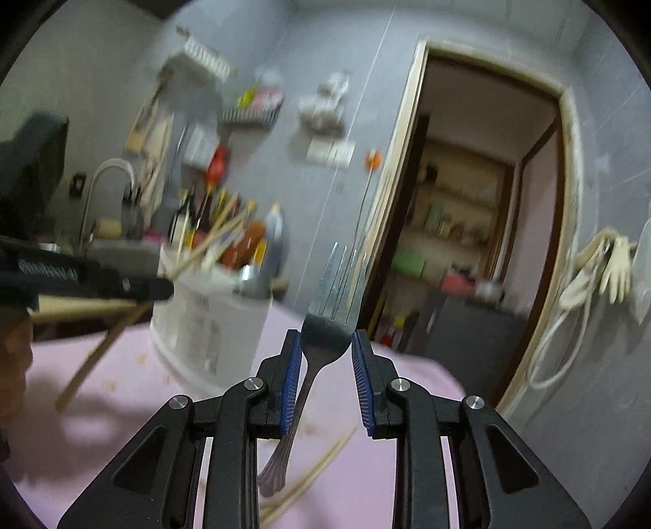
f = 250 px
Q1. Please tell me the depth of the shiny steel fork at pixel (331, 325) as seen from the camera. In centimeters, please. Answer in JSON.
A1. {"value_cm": 12.0}

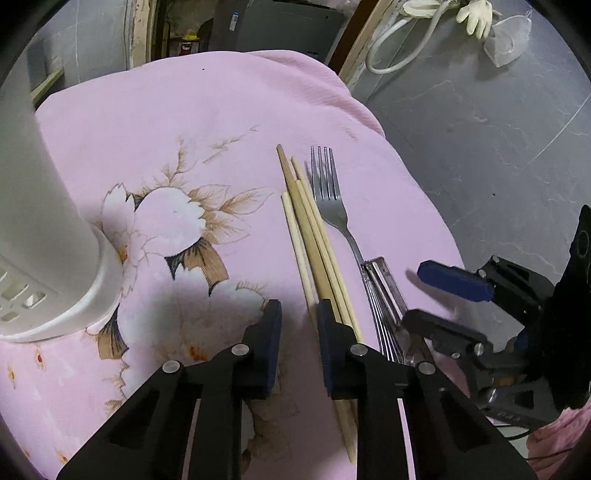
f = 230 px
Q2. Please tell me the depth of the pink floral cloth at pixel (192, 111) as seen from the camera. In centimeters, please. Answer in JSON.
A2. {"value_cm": 16.8}

